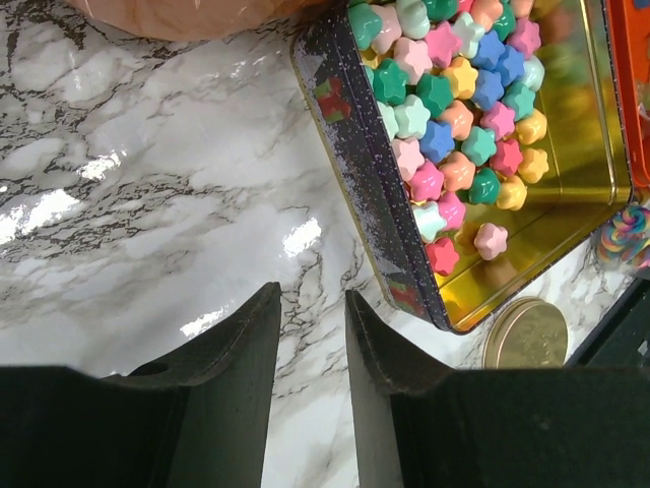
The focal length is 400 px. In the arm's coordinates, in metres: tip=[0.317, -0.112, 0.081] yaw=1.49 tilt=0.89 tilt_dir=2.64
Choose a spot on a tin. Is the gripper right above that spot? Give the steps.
Tin: pixel (363, 188)
Where the gripper would land: (260, 275)
Gap right in the picture ≈ 0.049 m
Gap up in the picture ≈ 0.044 m
Picture right, in the arm's axes = (cos(yaw), sin(yaw)) = (cos(1.49), sin(1.49)) = (0.081, 0.997)
Picture up, in the arm's axes = (-sin(yaw), cos(yaw)) = (-0.997, 0.081)
Move = gap right × picture right + gap up × picture up = 0.049 × (0.081, 0.997) + 0.044 × (-0.997, 0.081) = (-0.040, 0.052) m
Target = tip + move = (0.317, -0.112) + (-0.040, 0.052) = (0.277, -0.060) m
Length of the move = √((-0.040)² + 0.052²) = 0.066 m
Lined up (within 0.02 m)? 0.066 ≥ 0.02, so no
